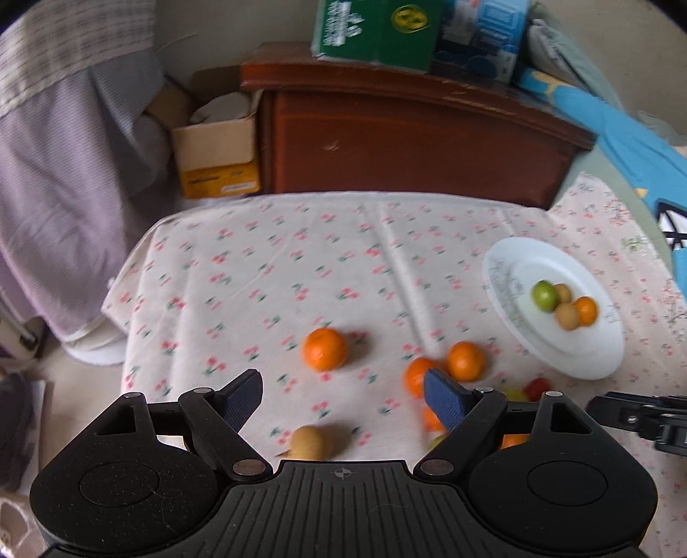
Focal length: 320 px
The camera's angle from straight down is 43 deg.
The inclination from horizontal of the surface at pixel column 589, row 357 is 17 deg.
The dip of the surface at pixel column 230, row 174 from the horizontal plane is 88 deg.
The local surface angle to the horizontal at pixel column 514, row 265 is 12 deg.
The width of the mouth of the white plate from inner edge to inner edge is 0.184 meters.
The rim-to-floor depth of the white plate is 0.011 meters.
